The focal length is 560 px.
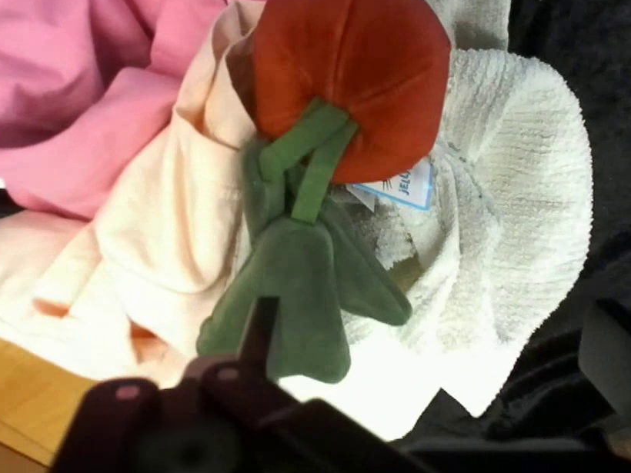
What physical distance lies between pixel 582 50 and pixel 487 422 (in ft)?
0.933

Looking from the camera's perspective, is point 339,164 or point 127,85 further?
point 127,85

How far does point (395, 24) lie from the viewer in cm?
17.8

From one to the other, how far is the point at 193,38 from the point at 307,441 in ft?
0.687

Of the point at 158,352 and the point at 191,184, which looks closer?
the point at 191,184

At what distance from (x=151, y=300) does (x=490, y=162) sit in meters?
0.179

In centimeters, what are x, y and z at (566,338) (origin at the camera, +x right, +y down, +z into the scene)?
(17.7, 7.2, 39.4)

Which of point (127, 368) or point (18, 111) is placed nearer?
point (18, 111)

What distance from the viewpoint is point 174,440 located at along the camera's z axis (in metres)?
0.109

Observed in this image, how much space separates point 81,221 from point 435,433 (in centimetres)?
32.1

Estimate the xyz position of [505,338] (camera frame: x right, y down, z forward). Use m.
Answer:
(0.104, 0.056, 0.306)

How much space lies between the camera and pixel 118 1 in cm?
25.9

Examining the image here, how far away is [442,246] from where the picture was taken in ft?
0.855

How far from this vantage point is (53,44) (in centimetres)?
22.9

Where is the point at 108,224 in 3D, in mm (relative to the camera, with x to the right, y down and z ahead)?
(-85, -5, 236)

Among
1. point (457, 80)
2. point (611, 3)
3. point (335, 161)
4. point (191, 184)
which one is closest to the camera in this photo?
point (335, 161)

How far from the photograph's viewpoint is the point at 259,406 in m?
0.103

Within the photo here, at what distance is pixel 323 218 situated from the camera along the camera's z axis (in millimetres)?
198

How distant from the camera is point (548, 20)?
28.7 cm

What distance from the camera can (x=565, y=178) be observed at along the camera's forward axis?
288 mm

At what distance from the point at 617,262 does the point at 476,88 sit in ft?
0.588

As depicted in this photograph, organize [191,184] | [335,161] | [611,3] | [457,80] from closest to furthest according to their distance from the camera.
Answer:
[335,161] < [191,184] < [457,80] < [611,3]
